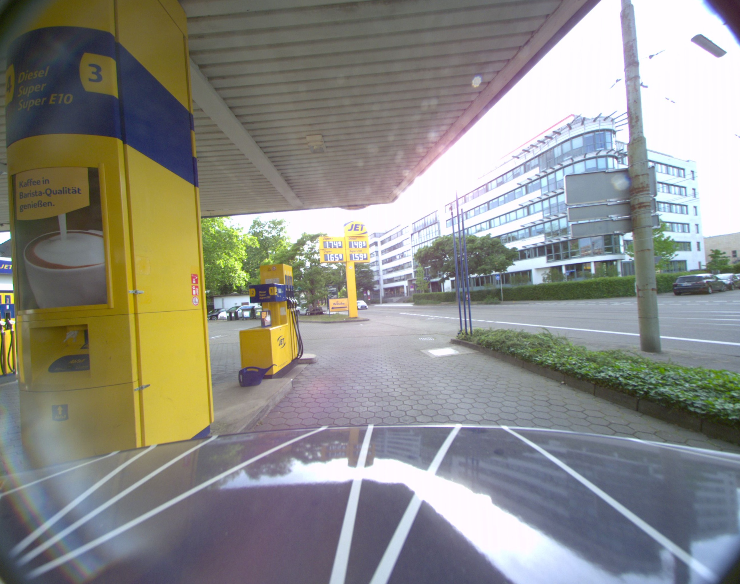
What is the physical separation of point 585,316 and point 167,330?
18142 millimetres

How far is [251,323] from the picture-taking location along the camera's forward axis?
23.6 meters

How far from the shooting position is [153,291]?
86.7 inches

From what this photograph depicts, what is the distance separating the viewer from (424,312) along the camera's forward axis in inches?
986

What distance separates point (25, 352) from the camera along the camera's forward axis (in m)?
1.74

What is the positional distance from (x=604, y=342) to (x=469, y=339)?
4459 mm

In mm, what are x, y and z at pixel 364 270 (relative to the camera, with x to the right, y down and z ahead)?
(-1825, -6166, 64494)

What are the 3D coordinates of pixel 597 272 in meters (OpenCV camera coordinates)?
(24.14, -2.37, 27.75)

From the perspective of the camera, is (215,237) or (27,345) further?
(215,237)

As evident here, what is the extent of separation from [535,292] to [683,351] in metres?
24.1

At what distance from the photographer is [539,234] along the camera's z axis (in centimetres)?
3608

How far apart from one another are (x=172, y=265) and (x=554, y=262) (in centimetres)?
4159

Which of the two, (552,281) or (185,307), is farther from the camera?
(552,281)

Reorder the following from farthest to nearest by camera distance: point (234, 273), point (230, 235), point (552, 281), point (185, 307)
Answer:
point (234, 273)
point (230, 235)
point (552, 281)
point (185, 307)

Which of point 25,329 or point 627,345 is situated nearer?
point 25,329

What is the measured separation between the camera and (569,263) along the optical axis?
3285 centimetres

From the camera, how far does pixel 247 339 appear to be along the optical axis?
15.3 ft

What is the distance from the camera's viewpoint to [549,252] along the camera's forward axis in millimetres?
36222

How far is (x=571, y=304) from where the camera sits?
72.4 feet

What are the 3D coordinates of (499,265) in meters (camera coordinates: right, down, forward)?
(14.08, -3.24, 28.60)

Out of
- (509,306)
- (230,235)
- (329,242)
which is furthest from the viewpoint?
(230,235)

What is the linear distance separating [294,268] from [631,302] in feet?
89.7

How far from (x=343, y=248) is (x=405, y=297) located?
41927mm
